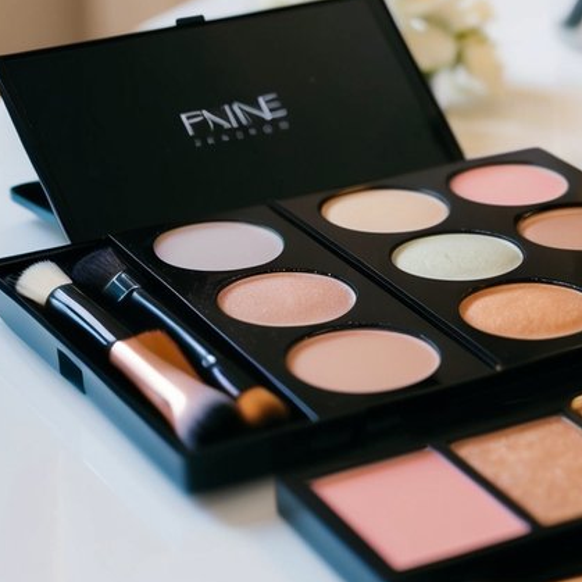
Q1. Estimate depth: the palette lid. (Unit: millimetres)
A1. 814

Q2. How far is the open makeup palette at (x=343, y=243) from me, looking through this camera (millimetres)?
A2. 761

